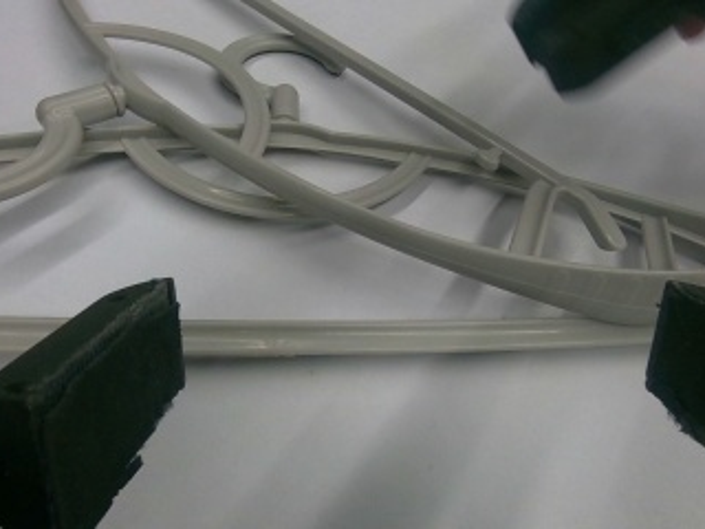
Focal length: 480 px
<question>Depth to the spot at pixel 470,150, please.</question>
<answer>about 229 mm</answer>
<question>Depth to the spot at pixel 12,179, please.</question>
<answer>about 171 mm</answer>
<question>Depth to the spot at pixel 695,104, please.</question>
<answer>about 283 mm</answer>
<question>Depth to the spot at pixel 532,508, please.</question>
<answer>about 136 mm</answer>
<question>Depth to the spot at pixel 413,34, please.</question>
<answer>about 292 mm</answer>
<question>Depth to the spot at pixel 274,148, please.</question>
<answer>about 209 mm</answer>
